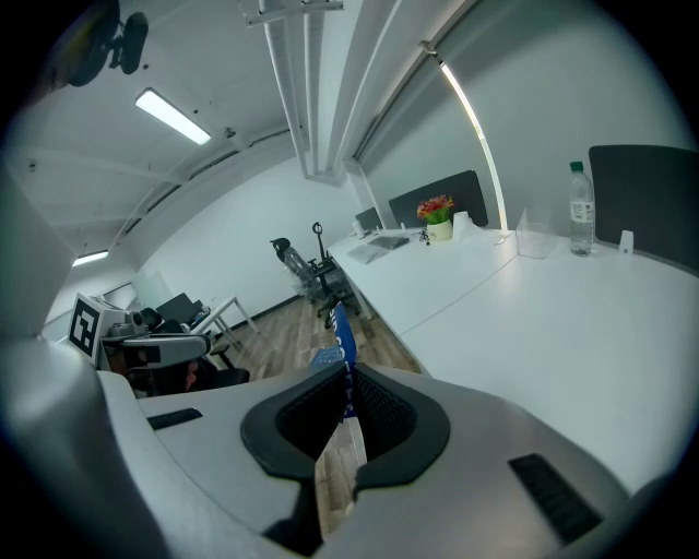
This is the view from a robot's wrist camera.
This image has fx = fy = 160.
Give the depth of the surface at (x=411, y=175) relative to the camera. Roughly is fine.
About 123 cm.
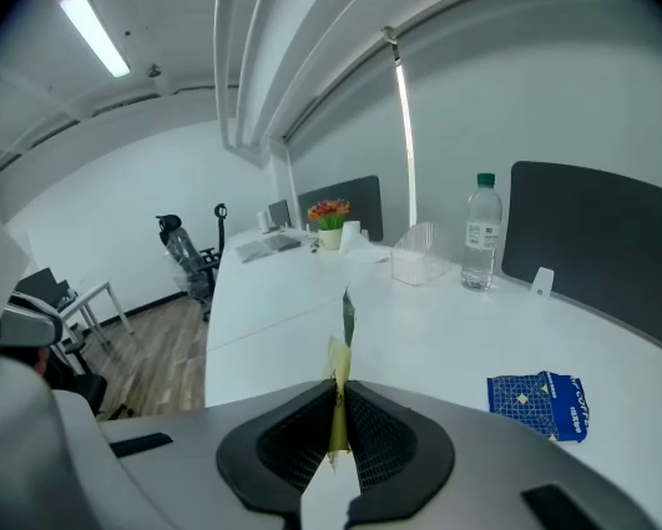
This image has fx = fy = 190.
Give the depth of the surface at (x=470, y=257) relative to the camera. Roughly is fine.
About 31 cm.
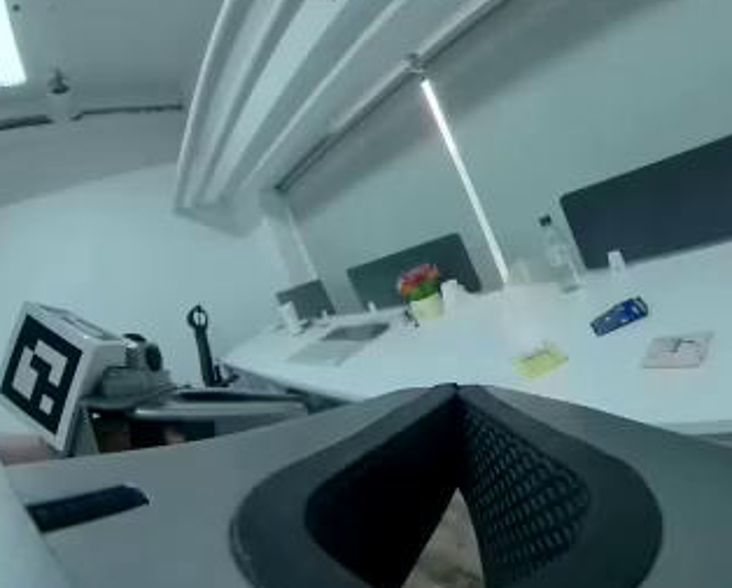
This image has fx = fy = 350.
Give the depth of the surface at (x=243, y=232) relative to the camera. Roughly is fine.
About 335 cm.
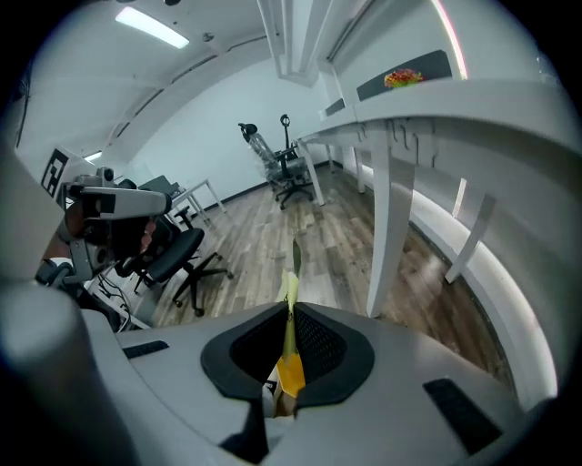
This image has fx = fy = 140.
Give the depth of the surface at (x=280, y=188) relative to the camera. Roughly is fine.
About 246 cm.
